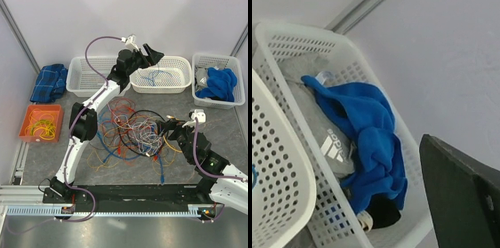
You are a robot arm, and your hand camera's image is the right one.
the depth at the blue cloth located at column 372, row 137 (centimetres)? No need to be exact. 47cm
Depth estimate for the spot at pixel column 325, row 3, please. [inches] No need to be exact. 21in
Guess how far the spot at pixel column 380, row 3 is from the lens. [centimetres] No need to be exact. 61cm
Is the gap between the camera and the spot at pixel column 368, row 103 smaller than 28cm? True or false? False
